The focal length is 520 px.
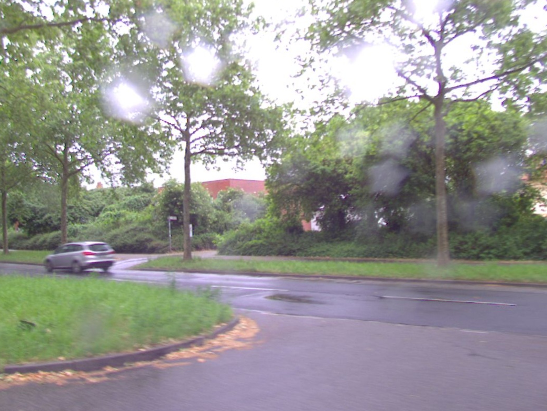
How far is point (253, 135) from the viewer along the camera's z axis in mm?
26753

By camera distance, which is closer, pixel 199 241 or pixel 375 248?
pixel 375 248

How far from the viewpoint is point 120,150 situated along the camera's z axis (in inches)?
1294

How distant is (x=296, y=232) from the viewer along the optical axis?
34.1 metres

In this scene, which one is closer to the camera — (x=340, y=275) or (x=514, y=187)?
(x=340, y=275)

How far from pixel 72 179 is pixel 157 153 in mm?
10823

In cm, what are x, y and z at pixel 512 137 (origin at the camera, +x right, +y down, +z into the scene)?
(1009, -276, 2332)

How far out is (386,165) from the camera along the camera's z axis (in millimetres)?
24182

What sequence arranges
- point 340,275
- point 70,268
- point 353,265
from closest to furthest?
point 340,275 → point 353,265 → point 70,268

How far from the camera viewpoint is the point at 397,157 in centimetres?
2380

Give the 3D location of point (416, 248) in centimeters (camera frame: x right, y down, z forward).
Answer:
(645, 193, 2435)

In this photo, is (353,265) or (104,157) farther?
(104,157)

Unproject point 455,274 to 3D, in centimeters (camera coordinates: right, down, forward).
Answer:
(559, 210, 1669)

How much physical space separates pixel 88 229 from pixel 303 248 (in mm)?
27454

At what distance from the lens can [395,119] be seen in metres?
22.5

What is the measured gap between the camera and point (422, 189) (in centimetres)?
2386

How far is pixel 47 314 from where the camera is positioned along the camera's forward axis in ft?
23.8

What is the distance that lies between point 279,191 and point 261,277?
12.1 metres

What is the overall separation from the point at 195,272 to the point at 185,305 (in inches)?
553

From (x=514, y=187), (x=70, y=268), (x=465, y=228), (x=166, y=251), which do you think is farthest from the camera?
(x=166, y=251)

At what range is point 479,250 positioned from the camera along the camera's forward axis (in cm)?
2267

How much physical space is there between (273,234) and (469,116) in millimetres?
12477

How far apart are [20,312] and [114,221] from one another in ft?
128
